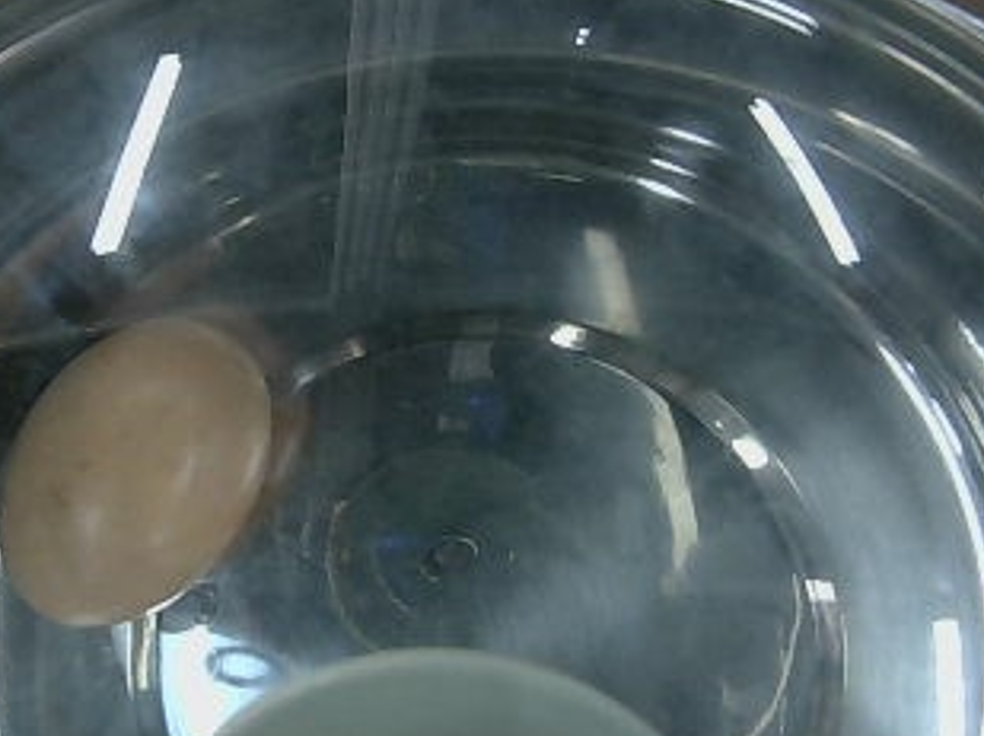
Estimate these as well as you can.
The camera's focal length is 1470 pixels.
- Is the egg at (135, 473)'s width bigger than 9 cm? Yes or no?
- no
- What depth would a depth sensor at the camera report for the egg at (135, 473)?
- Approximately 26.0 cm.
